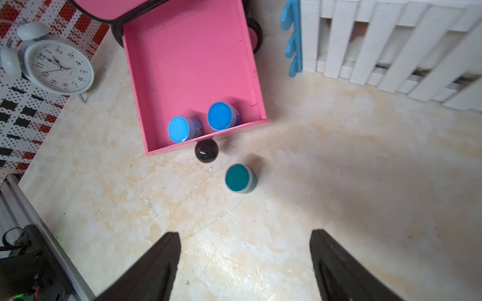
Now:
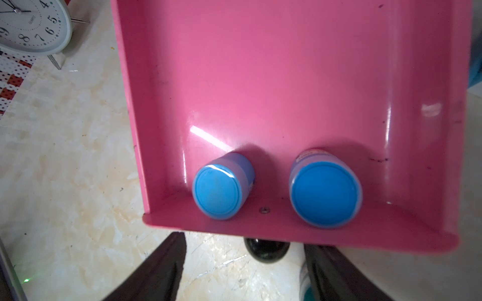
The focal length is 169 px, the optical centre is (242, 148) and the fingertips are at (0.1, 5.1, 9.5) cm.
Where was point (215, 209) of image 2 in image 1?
[178, 136]
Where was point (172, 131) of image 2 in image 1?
[158, 114]
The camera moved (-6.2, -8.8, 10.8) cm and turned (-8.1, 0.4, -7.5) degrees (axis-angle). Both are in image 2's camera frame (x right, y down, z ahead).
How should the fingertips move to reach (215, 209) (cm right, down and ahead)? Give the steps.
In image 1: (178, 136)
Lens distortion: small
Corrected for the turn = (178, 136) rotated by (8.1, -0.4, 7.5) degrees = (179, 103)
Shift in y = 103 - 209 = -106 px
Pixels from centre = 103 - 148 = -45 px
Depth = (focal length * move down - pixels from centre * move ahead) / shift = (169 * (-8.8) - (-45) * 10.8) / (-106) = (-1487.2 - (-486)) / (-106) = -1001.2 / (-106) = 9.4 cm
Right of the camera ≈ -1.5 cm
Down from the camera ≈ 3.2 cm
Offset = (right, down, depth) - fingertips = (-1.5, 3.2, 9.4) - (0.1, 5.1, 9.5) = (-1.6, -1.9, -0.1) cm
Between the fingers? maybe
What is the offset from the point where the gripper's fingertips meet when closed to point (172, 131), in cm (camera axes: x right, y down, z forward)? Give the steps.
In image 1: (158, 114)
Lens distortion: small, but non-square pixels can throw off triangulation
Estimated depth ≈ 13.2 cm
Right of the camera = (x - centre x) * depth / focal length = (172 - 242) * 13.2 / 169 = -5.5 cm
Down from the camera = (y - centre y) * depth / focal length = (131 - 148) * 13.2 / 169 = -1.3 cm
Offset = (right, down, depth) - fingertips = (-5.5, -1.3, 13.2) - (0.1, 5.1, 9.5) = (-5.6, -6.4, 3.7) cm
Between the fingers? no
